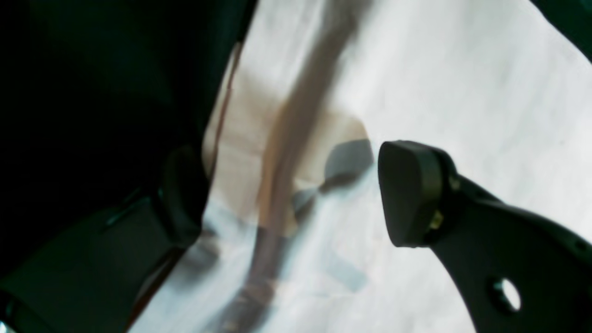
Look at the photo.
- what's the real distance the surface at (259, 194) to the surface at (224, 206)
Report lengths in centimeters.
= 1.4
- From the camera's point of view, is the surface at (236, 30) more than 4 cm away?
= Yep.
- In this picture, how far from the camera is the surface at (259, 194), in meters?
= 0.102
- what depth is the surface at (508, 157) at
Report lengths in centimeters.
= 13.6
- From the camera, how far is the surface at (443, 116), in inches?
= 5.1
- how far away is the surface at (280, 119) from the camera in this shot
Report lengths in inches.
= 4.0
